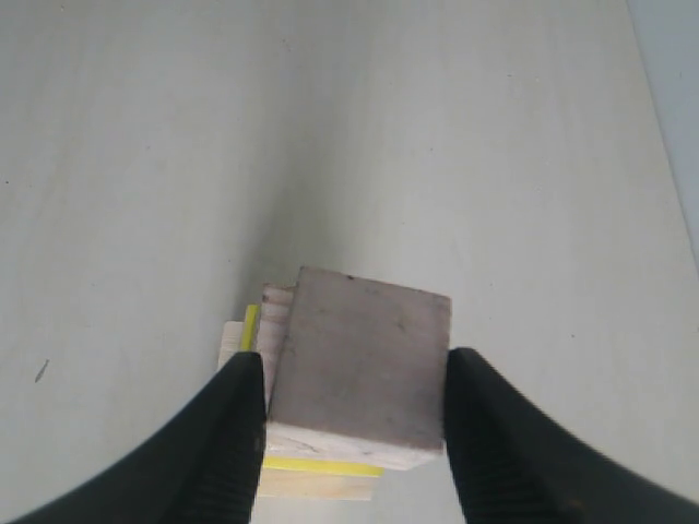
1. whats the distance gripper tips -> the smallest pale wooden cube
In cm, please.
1cm
